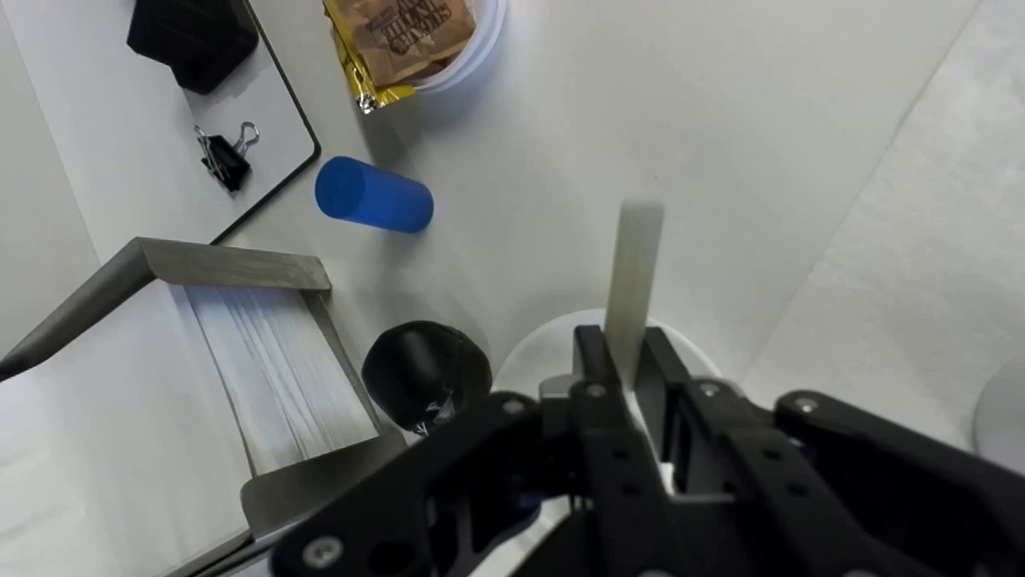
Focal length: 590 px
Width across the blue cylinder, please.
2.9 centimeters.
Could you tell me how far apart the blue cylinder at (375, 195) and the napkin holder at (241, 268) really are?
8.3 centimeters.
